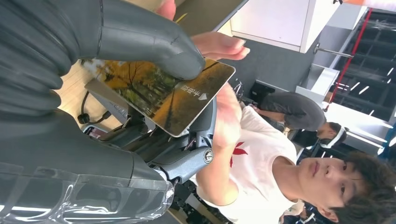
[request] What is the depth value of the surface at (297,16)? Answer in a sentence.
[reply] It's roughly 0.49 m from the lens.
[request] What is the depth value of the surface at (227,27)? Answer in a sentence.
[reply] It's roughly 0.62 m from the lens.
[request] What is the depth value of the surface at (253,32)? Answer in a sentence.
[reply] It's roughly 0.60 m from the lens.
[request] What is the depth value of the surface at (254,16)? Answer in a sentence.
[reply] It's roughly 0.56 m from the lens.
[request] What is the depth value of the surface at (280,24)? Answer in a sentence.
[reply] It's roughly 0.53 m from the lens.
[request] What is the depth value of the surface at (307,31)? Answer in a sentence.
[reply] It's roughly 0.50 m from the lens.
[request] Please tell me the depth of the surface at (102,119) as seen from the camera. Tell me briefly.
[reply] 0.46 m.
